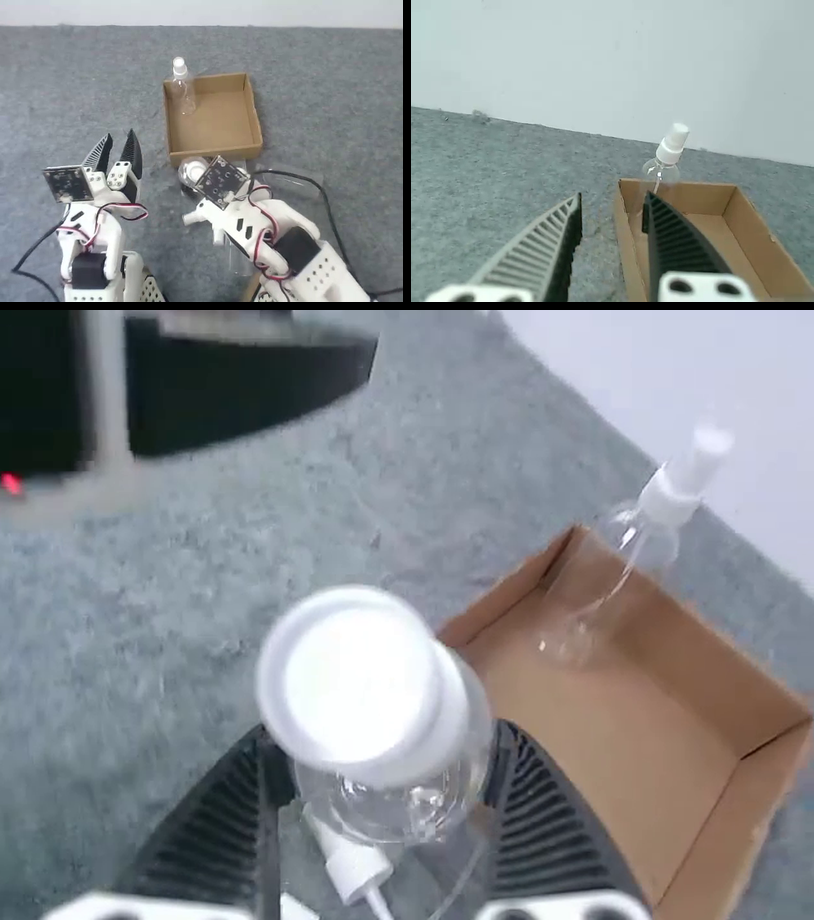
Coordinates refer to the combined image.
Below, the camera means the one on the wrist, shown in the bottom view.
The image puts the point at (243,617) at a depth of 301 millimetres.
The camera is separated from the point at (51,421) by 94 millimetres.
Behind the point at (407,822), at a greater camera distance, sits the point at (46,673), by 150 millimetres.
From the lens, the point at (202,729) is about 264 millimetres away.
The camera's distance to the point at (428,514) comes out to 379 millimetres.
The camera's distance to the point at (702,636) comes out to 307 millimetres.
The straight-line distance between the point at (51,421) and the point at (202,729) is 192 millimetres.
